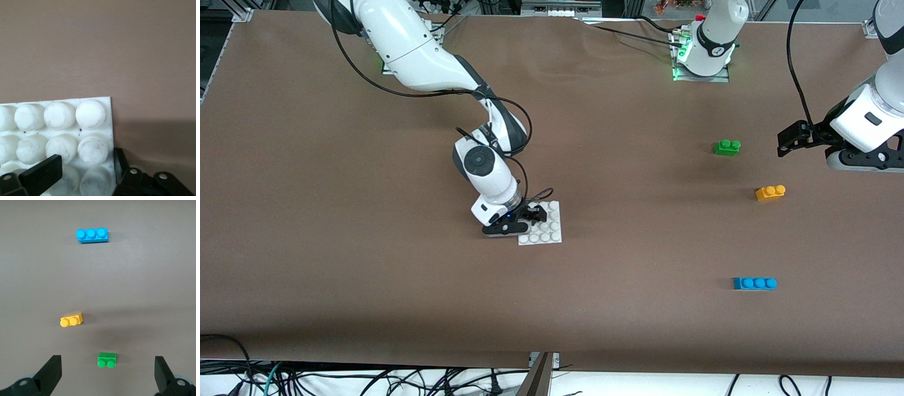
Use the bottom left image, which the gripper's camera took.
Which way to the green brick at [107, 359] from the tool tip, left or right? Pretty sure it's left.
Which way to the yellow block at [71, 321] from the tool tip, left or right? Pretty sure it's left.
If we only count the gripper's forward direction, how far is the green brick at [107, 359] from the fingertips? 362 millimetres forward.
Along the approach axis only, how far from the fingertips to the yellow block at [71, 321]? Something like 348 millimetres.
